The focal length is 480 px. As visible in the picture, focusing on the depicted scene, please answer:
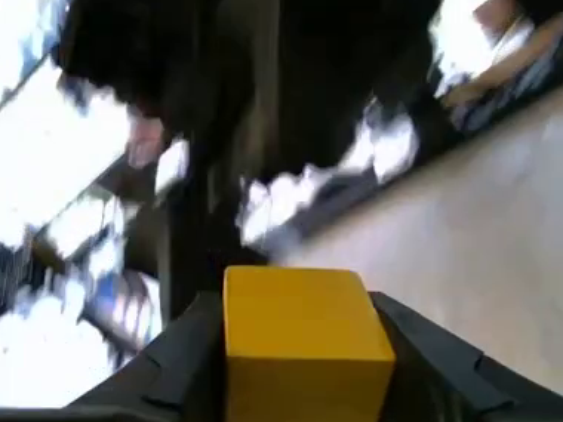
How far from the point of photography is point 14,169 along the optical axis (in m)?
3.346

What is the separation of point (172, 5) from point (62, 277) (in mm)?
2372

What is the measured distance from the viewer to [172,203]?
18.2 cm

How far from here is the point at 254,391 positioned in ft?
0.259

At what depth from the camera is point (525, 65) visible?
60.4cm

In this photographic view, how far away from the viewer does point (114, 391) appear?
0.199ft

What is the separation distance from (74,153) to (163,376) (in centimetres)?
361.7

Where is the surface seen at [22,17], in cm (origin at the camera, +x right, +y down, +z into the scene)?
(-172.0, -129.2, 308.5)

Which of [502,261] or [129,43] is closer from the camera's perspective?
[129,43]

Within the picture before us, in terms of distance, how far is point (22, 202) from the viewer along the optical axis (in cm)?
340.5

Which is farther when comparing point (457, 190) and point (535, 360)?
point (457, 190)

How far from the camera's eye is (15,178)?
3.360 meters

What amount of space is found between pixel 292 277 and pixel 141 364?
38mm

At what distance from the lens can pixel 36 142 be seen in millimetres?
3309

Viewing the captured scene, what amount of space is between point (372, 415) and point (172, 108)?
136 mm

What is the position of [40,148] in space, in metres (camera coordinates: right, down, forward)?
(-1.735, -0.450, 3.321)

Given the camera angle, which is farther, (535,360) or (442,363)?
(535,360)

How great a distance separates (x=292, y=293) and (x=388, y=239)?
1.578ft

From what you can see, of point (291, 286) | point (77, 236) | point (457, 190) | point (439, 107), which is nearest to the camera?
point (291, 286)

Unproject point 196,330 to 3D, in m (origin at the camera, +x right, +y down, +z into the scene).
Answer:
(-0.015, 0.021, 0.082)

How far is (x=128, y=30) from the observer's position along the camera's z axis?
0.168 m

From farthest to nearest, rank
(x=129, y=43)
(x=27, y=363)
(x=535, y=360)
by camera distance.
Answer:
(x=27, y=363), (x=535, y=360), (x=129, y=43)

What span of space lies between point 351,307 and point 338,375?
1.5 centimetres
